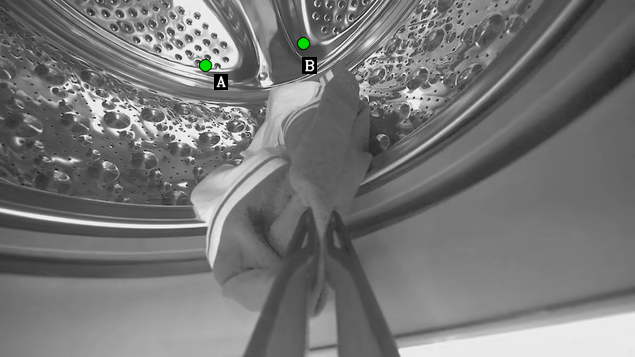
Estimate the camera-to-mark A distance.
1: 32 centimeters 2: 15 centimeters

1

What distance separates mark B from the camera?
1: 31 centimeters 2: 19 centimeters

1

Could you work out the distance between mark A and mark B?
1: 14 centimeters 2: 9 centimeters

1

